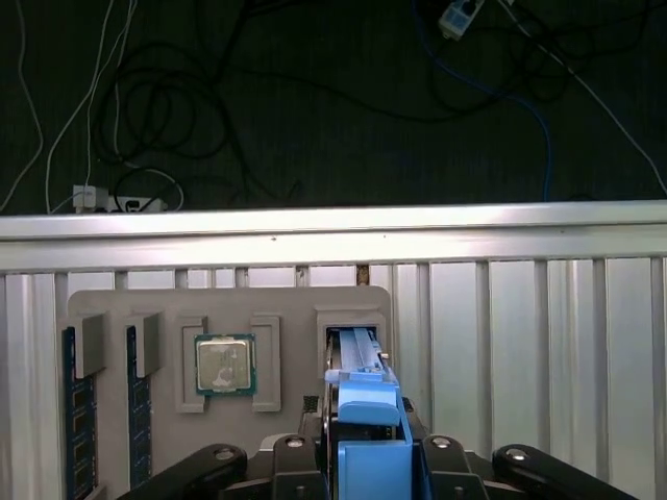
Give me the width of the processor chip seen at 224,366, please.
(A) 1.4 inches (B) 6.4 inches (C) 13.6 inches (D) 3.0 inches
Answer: A
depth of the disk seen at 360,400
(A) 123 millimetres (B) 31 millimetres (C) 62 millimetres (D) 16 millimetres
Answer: A
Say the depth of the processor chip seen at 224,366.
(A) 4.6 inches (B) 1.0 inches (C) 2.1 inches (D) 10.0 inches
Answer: D
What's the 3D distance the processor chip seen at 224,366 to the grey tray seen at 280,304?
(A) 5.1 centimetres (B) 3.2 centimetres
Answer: A
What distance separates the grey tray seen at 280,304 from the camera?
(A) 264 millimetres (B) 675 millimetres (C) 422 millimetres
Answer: A
